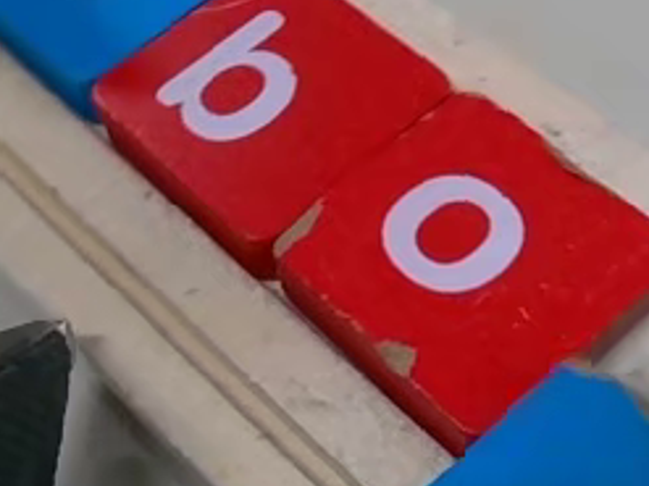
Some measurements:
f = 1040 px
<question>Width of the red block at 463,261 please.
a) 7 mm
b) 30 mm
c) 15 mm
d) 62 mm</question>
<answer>b)</answer>
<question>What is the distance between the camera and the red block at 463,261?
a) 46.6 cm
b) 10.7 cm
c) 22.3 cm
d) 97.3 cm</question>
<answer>b)</answer>
